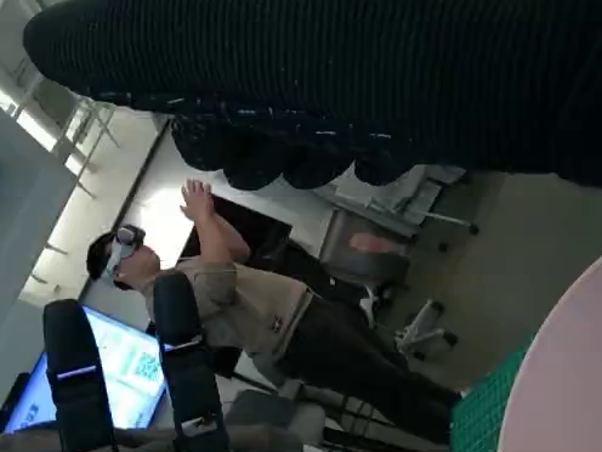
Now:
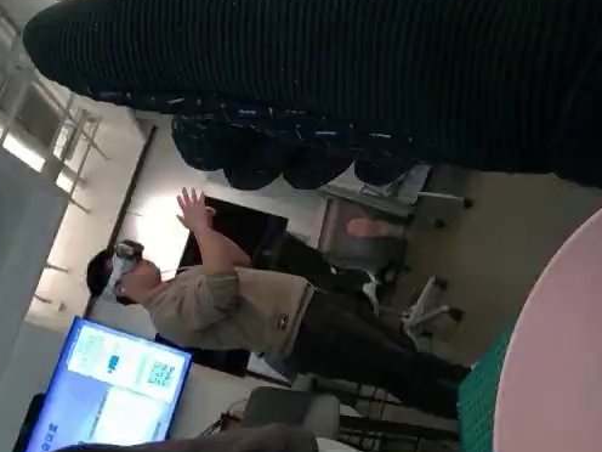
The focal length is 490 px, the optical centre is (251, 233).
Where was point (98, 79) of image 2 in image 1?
on the gripper
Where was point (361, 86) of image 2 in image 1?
on the gripper
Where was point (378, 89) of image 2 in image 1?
on the gripper
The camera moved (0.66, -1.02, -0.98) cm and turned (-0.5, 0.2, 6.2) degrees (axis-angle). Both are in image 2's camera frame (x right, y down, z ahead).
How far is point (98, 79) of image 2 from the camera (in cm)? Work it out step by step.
Same point in image 1: it moves with the camera, so can't triangulate
Depth ≈ 8.7 cm
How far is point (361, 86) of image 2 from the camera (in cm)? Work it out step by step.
Same point in image 1: it moves with the camera, so can't triangulate
Depth ≈ 7.0 cm
